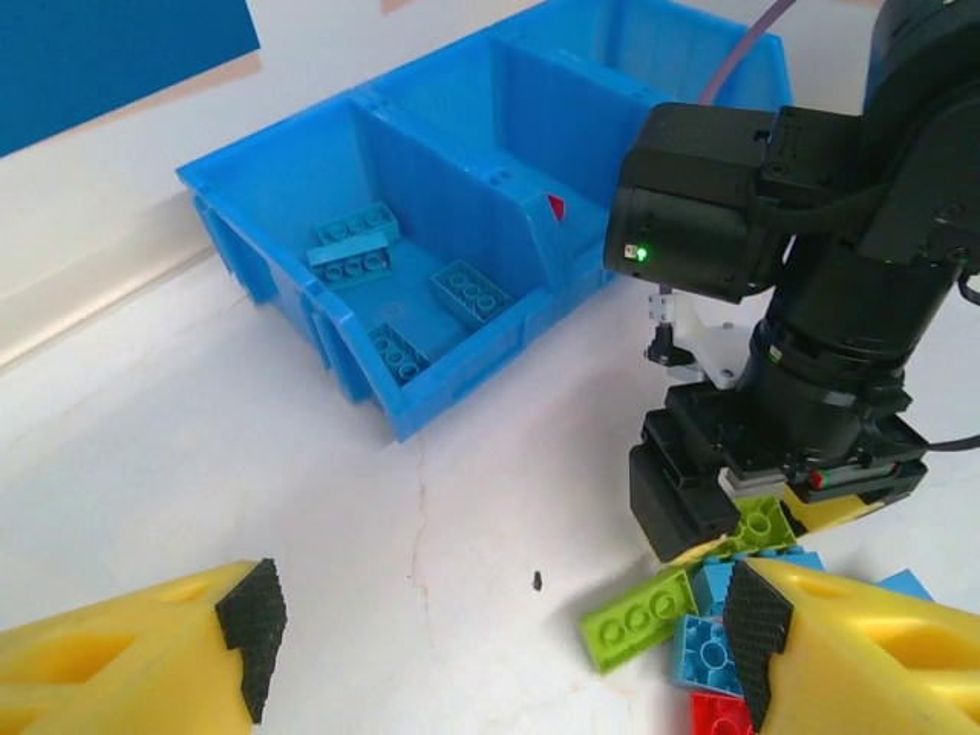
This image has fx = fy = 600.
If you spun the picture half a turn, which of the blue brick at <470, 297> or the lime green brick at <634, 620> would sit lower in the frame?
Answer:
the blue brick
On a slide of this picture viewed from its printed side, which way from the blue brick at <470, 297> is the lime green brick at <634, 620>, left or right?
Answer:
right
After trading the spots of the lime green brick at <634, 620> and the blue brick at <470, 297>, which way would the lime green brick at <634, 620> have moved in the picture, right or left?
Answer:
left
